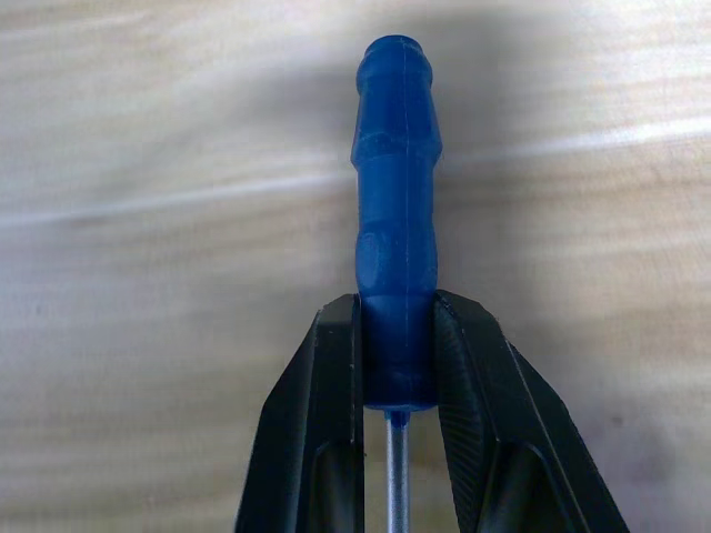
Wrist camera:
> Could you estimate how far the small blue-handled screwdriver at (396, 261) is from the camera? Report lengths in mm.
91 millimeters
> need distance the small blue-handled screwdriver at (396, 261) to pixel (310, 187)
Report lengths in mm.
43 millimeters
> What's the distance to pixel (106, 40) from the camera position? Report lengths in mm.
147 millimeters
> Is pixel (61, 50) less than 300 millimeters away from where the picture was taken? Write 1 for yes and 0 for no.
1
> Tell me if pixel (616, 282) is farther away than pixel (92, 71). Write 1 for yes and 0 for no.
0
